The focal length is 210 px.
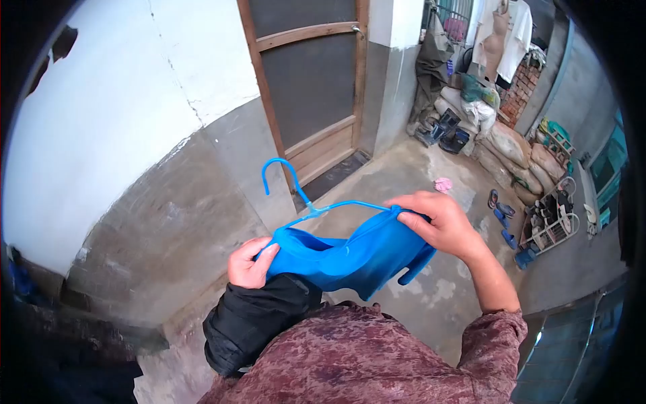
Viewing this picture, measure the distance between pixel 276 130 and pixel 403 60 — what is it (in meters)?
1.00

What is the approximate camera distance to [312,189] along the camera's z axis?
1.67 meters

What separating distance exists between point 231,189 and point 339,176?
3.245 feet

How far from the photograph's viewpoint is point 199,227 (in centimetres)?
93.9

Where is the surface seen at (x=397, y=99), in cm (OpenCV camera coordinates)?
(60.1, -88.3, 133.9)

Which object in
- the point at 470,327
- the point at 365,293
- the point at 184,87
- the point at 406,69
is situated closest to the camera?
the point at 470,327

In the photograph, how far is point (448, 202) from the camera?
0.24 m

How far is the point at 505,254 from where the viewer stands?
4.048 ft

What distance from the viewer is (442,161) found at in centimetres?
177.4

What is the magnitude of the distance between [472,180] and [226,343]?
88.81 inches

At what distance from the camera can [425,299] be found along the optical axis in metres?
1.28

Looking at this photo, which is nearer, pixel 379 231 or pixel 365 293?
pixel 379 231

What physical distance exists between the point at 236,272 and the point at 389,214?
0.25 m

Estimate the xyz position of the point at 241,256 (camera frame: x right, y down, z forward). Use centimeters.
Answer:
(-12.3, 6.7, 30.3)

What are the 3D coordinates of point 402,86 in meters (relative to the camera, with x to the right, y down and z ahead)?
(0.626, -0.961, 1.252)

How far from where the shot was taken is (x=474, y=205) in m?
1.57

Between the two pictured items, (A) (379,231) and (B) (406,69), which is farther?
(B) (406,69)

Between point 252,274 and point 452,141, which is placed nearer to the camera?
point 252,274

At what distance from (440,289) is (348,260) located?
135.1cm

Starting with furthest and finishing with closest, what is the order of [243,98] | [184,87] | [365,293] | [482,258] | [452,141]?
[452,141] > [365,293] > [243,98] > [184,87] > [482,258]

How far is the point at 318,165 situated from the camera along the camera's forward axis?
1548 mm

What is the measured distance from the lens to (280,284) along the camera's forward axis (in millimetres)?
355

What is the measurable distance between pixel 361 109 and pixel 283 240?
1418mm
